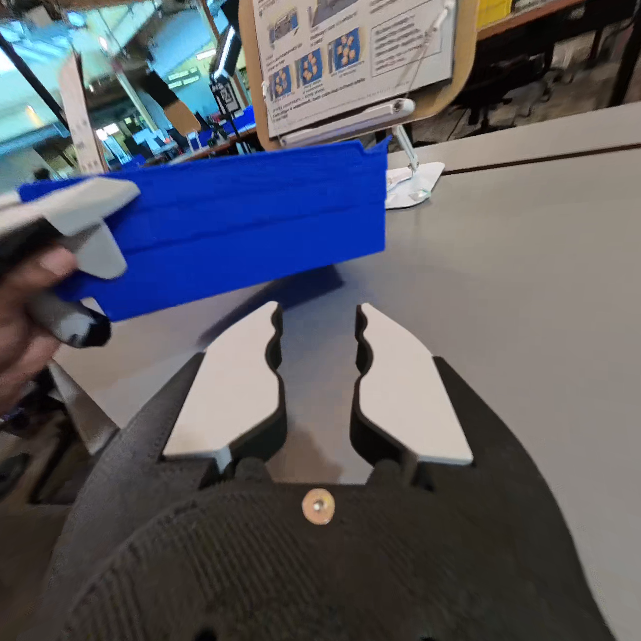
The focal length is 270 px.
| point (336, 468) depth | 20.1 cm. |
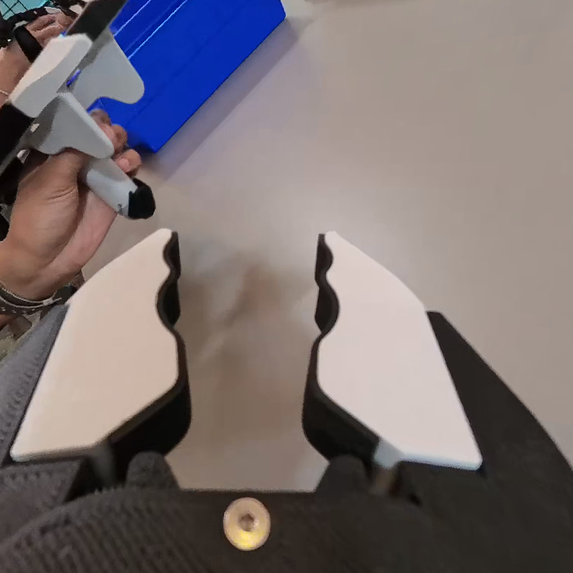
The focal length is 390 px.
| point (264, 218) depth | 30.0 cm. |
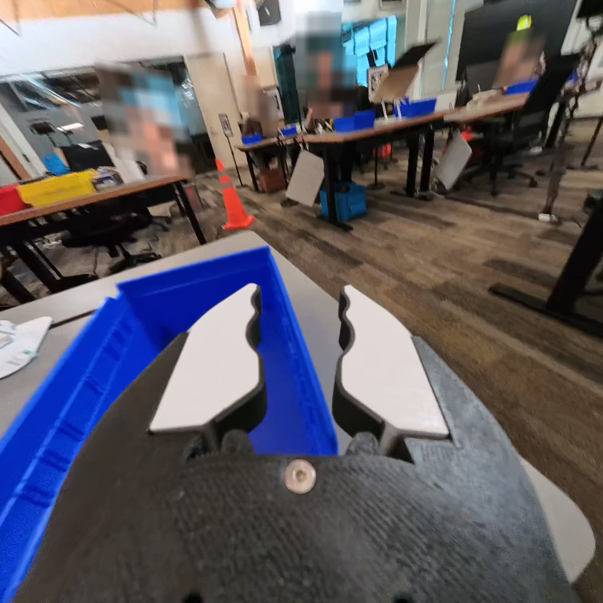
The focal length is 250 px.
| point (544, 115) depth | 225.5 cm. |
